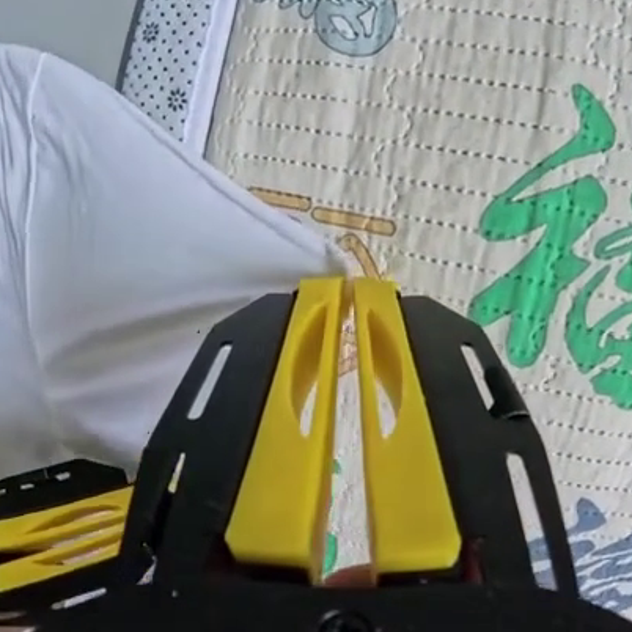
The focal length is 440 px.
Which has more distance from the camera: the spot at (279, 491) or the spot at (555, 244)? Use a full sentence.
Ranking the spot at (555, 244) and the spot at (279, 491) by depth, the farther comes out as the spot at (555, 244).
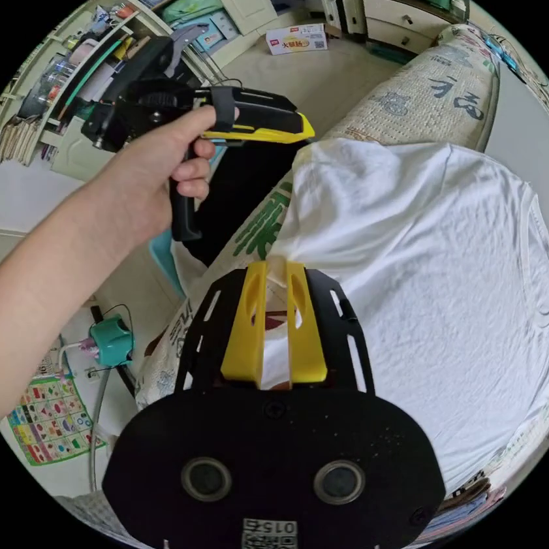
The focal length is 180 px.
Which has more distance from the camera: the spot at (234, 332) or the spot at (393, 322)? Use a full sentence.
Ranking the spot at (393, 322) and the spot at (234, 332) by depth, the farther comes out as the spot at (393, 322).
